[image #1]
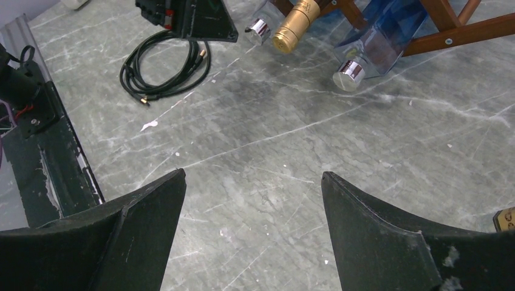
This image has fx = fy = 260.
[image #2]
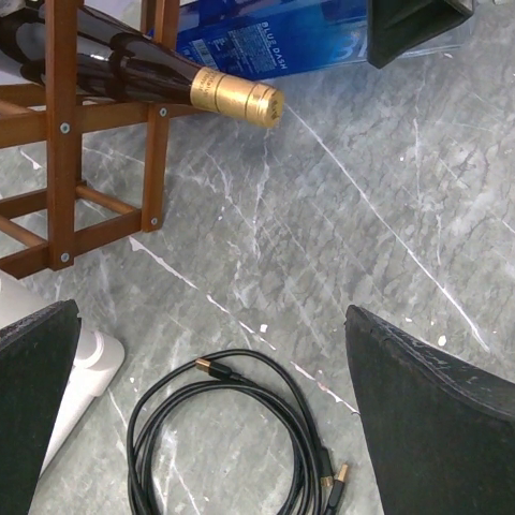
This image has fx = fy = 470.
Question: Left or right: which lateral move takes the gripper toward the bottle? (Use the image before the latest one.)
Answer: right

